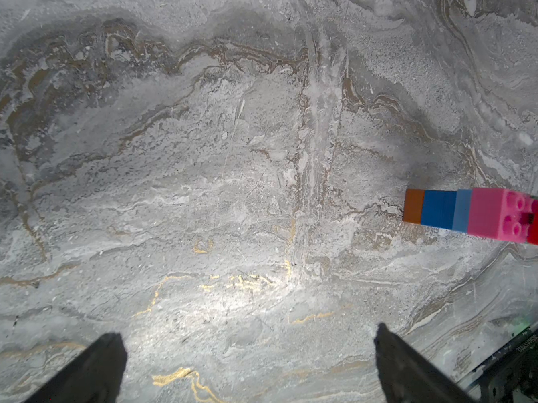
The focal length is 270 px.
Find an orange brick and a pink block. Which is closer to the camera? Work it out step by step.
Orange brick: at (415, 195), depth ≈ 26.3 cm
Pink block: at (500, 209), depth ≈ 17.4 cm
Compare the depths: 17.4 < 26.3
Closer to the camera: pink block
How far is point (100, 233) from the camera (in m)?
0.174
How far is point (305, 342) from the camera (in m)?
0.237
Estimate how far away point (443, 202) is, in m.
0.235
